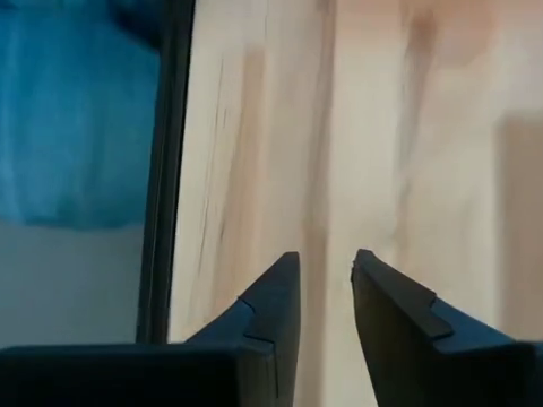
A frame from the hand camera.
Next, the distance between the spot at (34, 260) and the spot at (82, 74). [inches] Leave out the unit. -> 35.2
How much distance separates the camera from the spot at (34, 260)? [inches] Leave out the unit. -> 42.5
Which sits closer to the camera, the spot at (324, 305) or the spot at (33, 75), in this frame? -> spot at (324, 305)
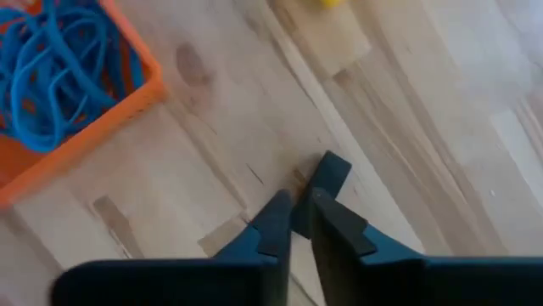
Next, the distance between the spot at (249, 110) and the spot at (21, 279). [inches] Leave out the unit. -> 7.8
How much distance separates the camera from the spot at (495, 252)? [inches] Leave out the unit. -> 8.0
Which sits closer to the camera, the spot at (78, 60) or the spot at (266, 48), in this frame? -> spot at (78, 60)
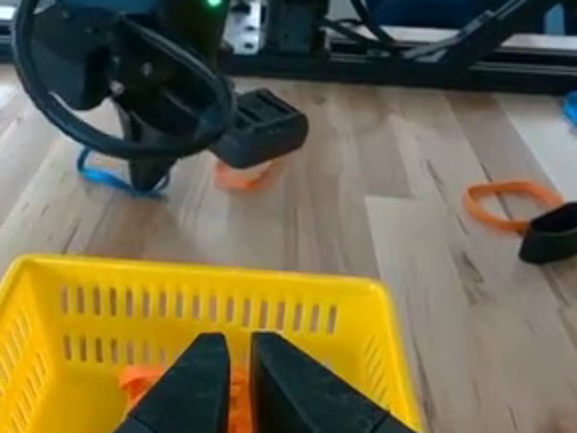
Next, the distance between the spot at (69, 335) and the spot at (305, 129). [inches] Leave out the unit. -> 6.3
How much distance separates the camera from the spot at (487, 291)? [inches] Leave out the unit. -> 14.4
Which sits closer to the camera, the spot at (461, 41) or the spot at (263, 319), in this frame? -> spot at (263, 319)
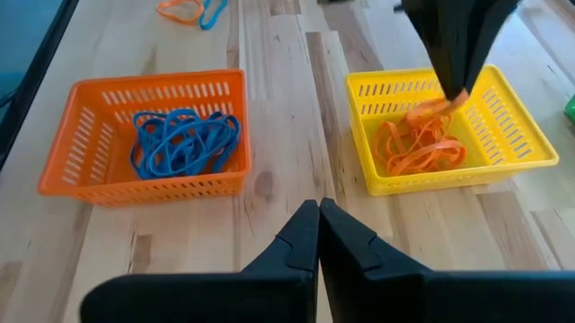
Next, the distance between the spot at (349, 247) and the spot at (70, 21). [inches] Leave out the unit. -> 19.5
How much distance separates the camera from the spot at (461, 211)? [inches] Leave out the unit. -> 10.4
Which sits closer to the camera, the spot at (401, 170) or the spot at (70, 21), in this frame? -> spot at (401, 170)
